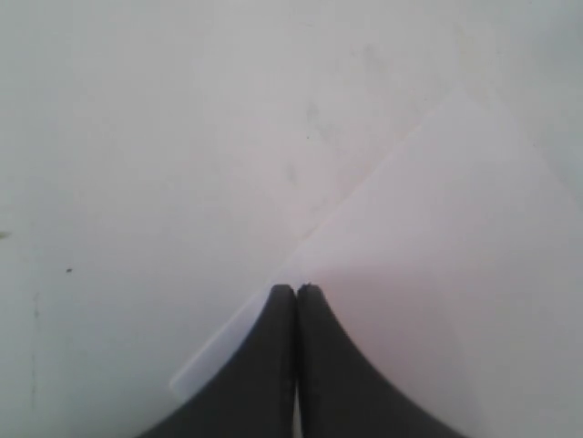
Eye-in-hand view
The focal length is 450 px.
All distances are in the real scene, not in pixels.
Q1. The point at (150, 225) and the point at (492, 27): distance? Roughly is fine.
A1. 0.25m

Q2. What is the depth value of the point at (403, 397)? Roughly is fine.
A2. 0.07m

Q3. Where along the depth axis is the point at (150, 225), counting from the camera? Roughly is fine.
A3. 0.12m

